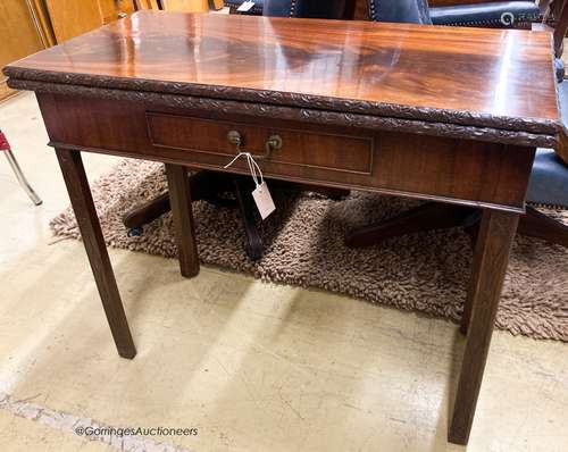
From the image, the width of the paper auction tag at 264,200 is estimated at 0.03 meters.
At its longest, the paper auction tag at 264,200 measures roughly 0.06 meters.
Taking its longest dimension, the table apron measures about 0.76 meters.
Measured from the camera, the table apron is 1.32 meters away.
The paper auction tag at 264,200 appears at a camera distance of 1.42 meters.
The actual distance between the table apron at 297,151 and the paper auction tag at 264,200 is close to 0.14 meters.
